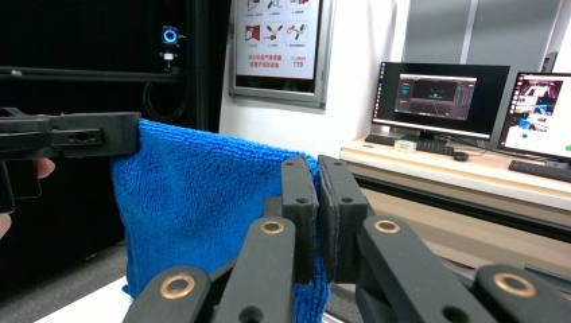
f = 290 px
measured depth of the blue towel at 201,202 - 17.0 cm.
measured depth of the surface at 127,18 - 125.8 cm.
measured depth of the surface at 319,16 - 131.7 cm.
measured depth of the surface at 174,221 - 18.1 cm.
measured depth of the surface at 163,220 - 18.4 cm.
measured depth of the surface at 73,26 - 110.8 cm.
